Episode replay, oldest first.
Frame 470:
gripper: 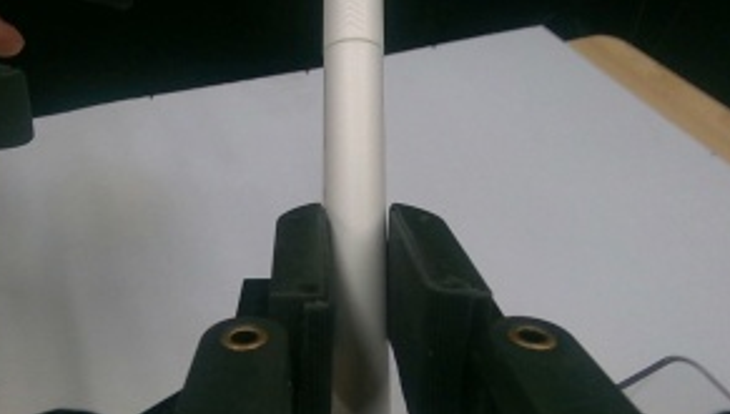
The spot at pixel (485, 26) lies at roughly 1359 mm from the camera.
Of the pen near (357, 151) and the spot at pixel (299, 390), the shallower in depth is the spot at pixel (299, 390).
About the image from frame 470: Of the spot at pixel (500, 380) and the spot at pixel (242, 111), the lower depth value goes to the spot at pixel (500, 380).
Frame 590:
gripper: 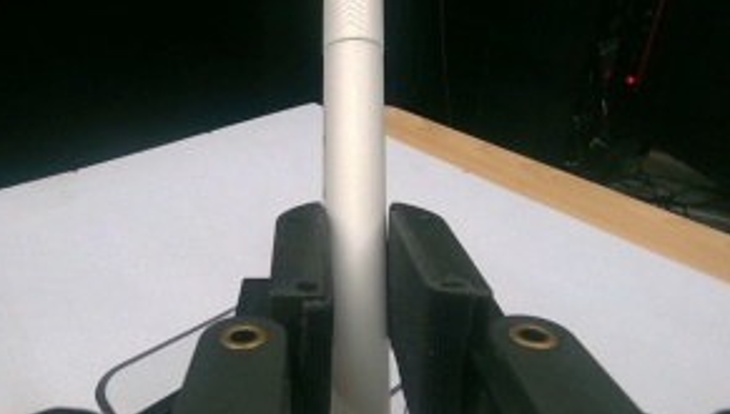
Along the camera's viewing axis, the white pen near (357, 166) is 90 mm out.
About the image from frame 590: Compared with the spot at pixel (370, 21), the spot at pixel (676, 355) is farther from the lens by 193 mm.
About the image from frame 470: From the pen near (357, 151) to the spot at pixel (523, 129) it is 375 mm.
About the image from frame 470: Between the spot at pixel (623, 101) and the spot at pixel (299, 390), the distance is 484 mm.
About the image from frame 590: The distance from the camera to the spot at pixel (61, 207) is 377 mm.
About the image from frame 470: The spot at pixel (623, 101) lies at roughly 486 mm from the camera.
